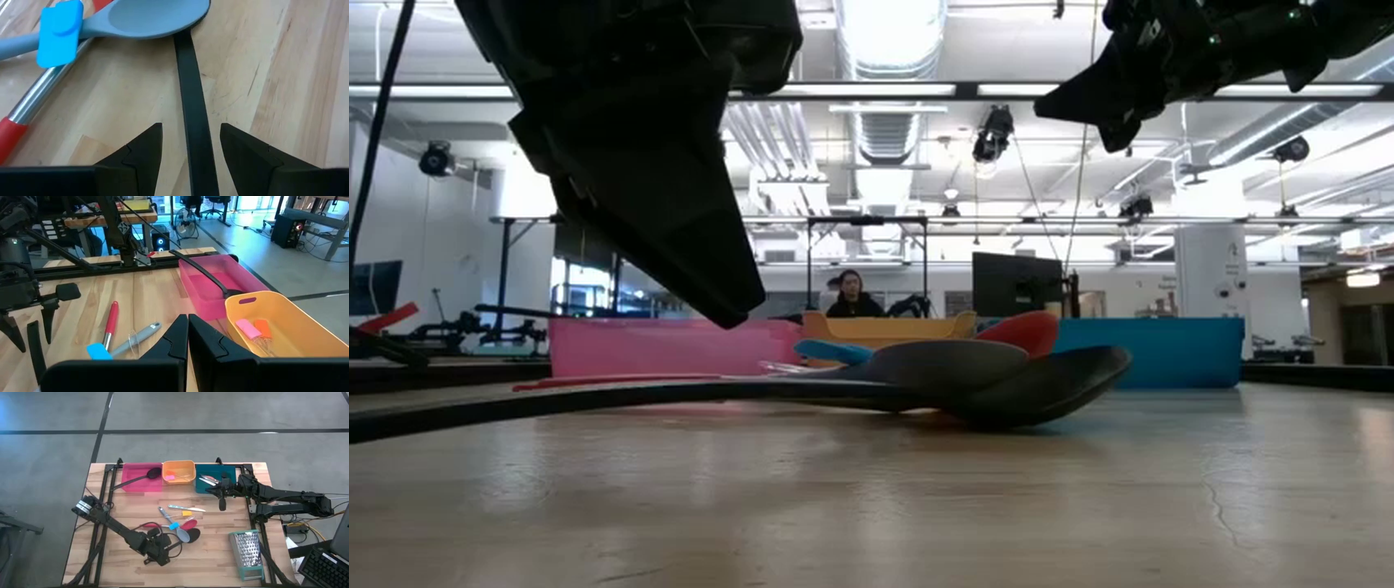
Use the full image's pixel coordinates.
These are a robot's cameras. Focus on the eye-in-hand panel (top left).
Q: need to line up on the grey spoon at column 142, row 18, how much each way
a: right: 38 millimetres, up: 69 millimetres
b: left: 38 millimetres, down: 69 millimetres
c: left: 38 millimetres, up: 69 millimetres
d: right: 38 millimetres, down: 69 millimetres
A: c
Q: Quick sanity check: is the red-handled spatula at column 22, row 122 closer than 90 millimetres to the end effector tips?
a: No
b: Yes
A: a
Q: How big is the gap between the gripper tips and the black handle at column 190, row 93?
a: 19 millimetres
b: 42 millimetres
A: b
